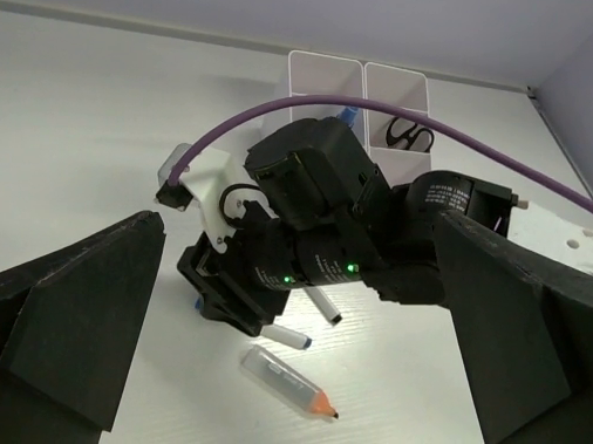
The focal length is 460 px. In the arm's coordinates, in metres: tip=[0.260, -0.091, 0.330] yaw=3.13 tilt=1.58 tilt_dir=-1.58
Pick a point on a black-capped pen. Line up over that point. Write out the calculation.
Black-capped pen: at (326, 307)
Where the gripper would land: (169, 418)
Gap right in the image ≈ 0.142 m
Gap up in the image ≈ 0.117 m
Image right, in the arm's axes = (cos(yaw), sin(yaw)) = (cos(3.13), sin(3.13)) = (-1.000, 0.012)
Image up, in the arm's axes = (-sin(yaw), cos(yaw)) = (-0.012, -1.000)
Move = gap right × image right + gap up × image up = 0.142 × (-1.000, 0.012) + 0.117 × (-0.012, -1.000) = (-0.143, -0.115) m
New position = tip + move = (0.260, -0.091) + (-0.143, -0.115) = (0.117, -0.206) m
Length of the move = √((-0.143)² + (-0.115)²) = 0.184 m
Already lined up (within 0.02 m)? 0.184 ≥ 0.02, so no
